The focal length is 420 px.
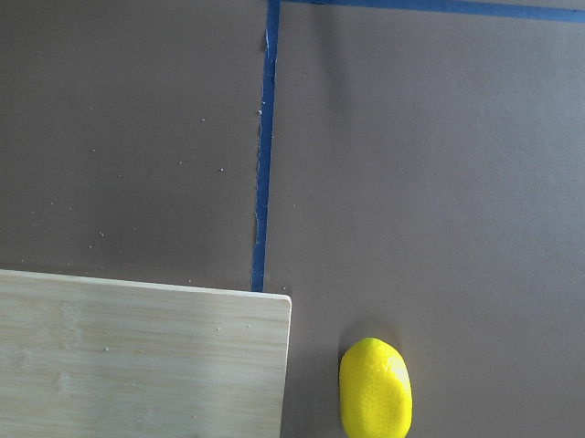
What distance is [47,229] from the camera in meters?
0.347

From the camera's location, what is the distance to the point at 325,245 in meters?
0.350

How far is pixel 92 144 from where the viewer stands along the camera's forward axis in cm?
34.6

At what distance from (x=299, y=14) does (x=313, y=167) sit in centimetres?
12.6

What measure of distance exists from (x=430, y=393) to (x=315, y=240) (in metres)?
0.161

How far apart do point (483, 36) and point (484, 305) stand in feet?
0.734

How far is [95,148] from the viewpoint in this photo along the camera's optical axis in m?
0.346

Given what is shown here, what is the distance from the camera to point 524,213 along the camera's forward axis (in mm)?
352

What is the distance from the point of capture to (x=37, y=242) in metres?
0.347

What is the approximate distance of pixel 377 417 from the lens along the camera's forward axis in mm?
306

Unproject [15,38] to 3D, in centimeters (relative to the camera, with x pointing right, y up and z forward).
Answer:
(-22.8, 14.7, 34.4)

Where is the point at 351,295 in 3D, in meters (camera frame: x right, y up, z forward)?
(0.048, -0.065, 0.351)

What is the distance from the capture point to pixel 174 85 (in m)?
0.346

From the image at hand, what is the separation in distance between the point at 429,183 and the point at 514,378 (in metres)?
0.179

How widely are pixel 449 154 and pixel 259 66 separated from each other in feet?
0.567

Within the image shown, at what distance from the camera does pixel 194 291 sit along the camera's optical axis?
338 millimetres

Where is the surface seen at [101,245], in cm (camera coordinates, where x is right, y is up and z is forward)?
(-15.8, -2.3, 34.7)

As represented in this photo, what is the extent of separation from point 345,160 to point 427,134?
70 mm
